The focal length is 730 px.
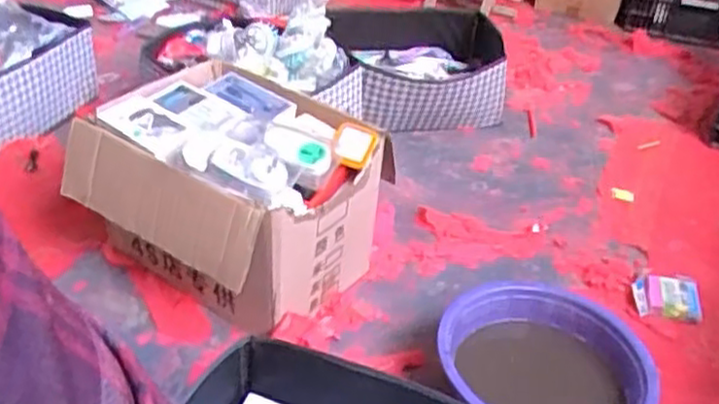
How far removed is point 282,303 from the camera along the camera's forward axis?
110.4 centimetres

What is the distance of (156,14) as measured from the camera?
2488 mm

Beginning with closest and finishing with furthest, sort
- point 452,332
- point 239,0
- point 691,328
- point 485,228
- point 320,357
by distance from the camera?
point 320,357
point 452,332
point 691,328
point 485,228
point 239,0

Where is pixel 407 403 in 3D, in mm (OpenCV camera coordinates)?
(55, 230, 834)

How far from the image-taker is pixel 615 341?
3.389ft

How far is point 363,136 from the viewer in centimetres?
110.6

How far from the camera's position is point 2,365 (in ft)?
0.703

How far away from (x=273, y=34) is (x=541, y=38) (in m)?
1.125

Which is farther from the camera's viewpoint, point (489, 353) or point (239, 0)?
point (239, 0)

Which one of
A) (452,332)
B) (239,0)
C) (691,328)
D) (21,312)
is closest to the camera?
(21,312)

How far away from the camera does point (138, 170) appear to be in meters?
1.085

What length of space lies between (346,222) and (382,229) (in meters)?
0.223

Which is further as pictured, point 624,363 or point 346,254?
point 346,254

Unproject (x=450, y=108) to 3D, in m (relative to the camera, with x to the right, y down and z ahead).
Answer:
(0.211, -0.218, 1.692)

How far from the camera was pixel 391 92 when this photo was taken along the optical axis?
175.7 centimetres

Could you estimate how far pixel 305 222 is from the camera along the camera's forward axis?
1050mm

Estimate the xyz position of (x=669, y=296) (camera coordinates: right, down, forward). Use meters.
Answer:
(0.536, 0.164, 1.259)

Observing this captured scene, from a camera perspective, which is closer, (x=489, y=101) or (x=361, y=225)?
(x=361, y=225)

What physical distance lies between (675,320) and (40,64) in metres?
1.567

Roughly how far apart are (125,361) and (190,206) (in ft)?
2.537

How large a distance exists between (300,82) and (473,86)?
1.264ft

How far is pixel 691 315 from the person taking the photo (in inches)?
48.56

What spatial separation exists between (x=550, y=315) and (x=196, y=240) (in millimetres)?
534
